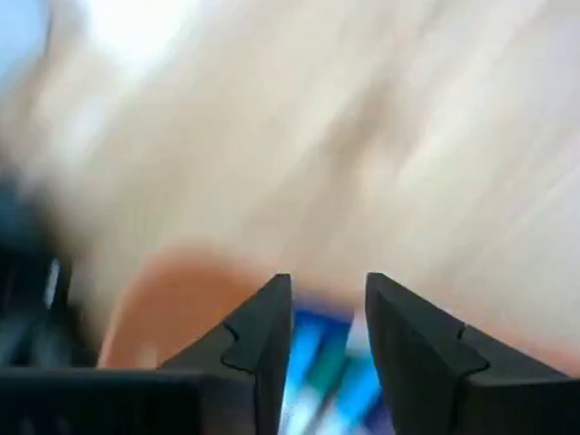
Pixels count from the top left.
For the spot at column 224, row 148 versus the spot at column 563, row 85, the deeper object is the spot at column 224, row 148.
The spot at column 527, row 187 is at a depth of 17.9 centimeters.
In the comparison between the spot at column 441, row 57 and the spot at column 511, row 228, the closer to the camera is the spot at column 511, row 228.
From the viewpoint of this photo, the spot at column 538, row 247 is 17.3 centimeters away.
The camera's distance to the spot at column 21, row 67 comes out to 36.2 centimeters.
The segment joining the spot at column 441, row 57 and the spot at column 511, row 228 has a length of 9.6 centimeters.
